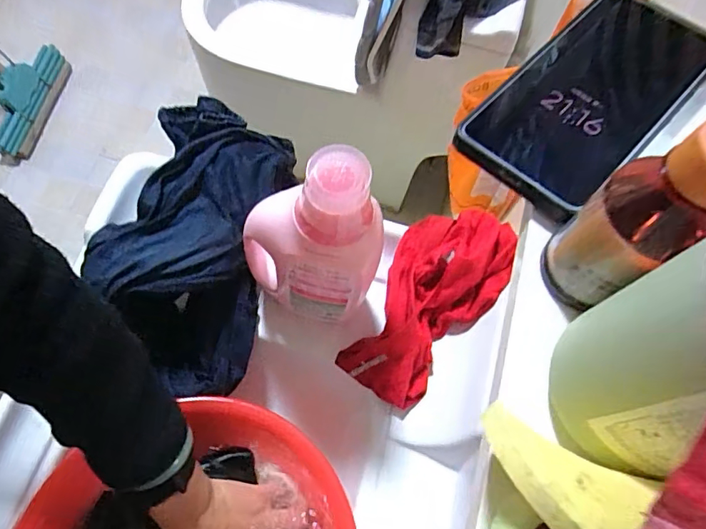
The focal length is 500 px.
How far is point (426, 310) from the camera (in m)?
0.495
